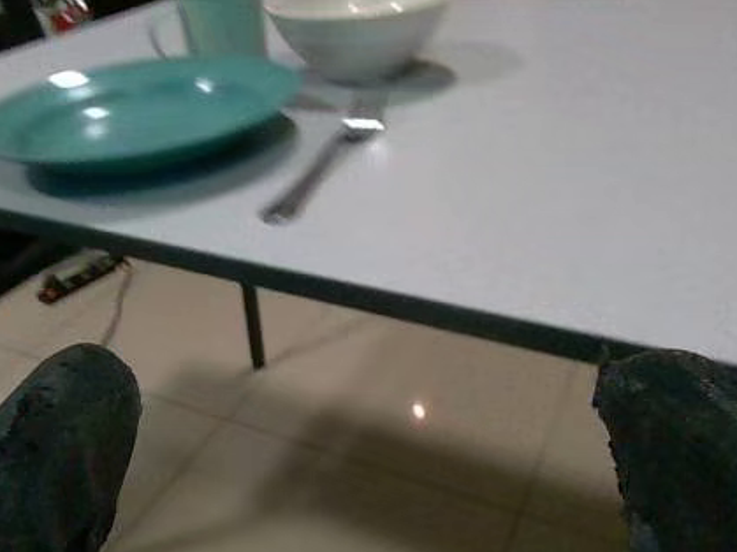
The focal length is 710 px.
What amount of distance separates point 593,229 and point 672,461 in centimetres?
30.5

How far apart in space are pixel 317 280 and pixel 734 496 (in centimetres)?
28.4

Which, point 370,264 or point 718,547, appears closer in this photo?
point 718,547

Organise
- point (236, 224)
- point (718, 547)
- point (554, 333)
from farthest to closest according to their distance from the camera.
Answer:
point (236, 224) > point (554, 333) > point (718, 547)

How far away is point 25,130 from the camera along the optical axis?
498 millimetres

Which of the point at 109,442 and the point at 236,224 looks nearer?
the point at 109,442

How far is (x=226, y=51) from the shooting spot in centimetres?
62.9

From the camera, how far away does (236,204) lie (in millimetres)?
420

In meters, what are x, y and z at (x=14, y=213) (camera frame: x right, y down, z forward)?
(-0.220, -0.039, 0.434)

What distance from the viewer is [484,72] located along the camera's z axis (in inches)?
24.24

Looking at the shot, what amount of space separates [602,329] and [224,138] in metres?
0.252

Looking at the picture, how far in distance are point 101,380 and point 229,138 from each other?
1.222ft

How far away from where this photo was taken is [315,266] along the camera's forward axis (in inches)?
13.96

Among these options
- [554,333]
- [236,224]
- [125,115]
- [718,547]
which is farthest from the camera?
[125,115]

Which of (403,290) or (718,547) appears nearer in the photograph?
(718,547)

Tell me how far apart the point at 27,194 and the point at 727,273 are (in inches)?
15.87

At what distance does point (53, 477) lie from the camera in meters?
0.069

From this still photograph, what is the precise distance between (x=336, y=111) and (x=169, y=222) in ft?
0.641

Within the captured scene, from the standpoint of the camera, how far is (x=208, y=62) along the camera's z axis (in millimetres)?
584

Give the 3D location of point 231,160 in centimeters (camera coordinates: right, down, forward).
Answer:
(-9.2, -7.6, 47.7)

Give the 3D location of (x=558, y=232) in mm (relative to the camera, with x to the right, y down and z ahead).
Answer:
(96, -21, 373)

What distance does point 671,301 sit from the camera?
31.6 centimetres

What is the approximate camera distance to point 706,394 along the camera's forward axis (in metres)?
0.082
